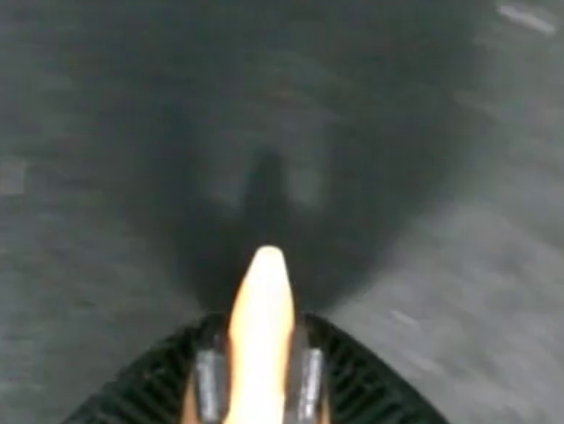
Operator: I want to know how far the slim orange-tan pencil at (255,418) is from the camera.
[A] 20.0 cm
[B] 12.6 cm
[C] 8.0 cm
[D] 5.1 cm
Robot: [B] 12.6 cm
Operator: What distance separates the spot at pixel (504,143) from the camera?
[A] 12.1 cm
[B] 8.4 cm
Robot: [A] 12.1 cm
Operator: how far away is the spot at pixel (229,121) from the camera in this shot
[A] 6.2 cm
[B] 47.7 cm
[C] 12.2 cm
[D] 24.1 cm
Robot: [C] 12.2 cm
